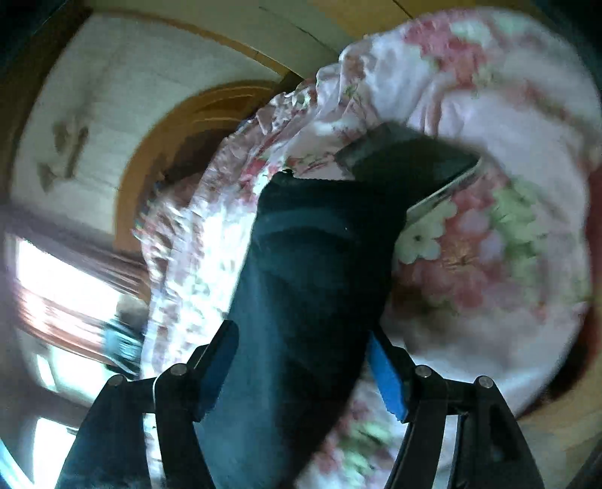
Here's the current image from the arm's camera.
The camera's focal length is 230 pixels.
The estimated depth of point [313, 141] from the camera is 10 in.
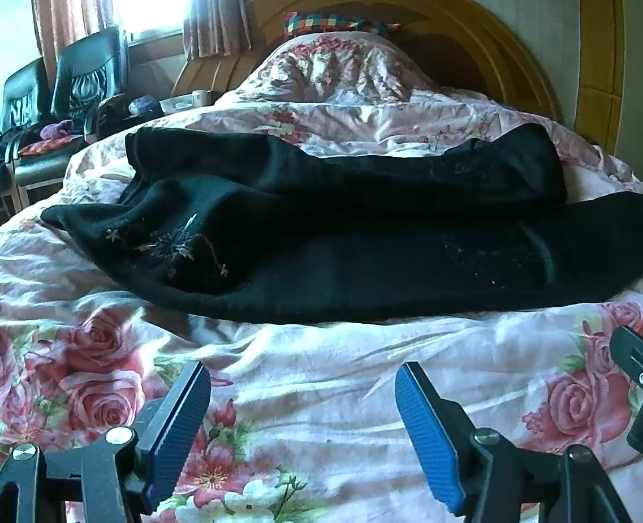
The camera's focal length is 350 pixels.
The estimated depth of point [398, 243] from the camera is 13 in.
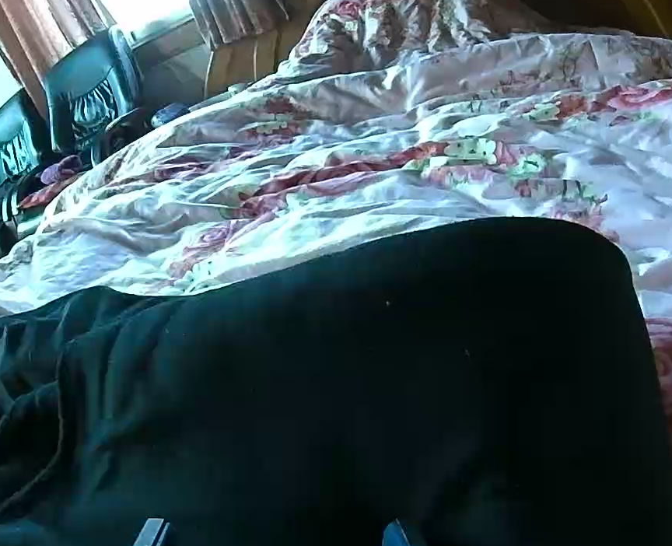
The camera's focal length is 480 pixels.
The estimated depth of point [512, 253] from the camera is 5 in.
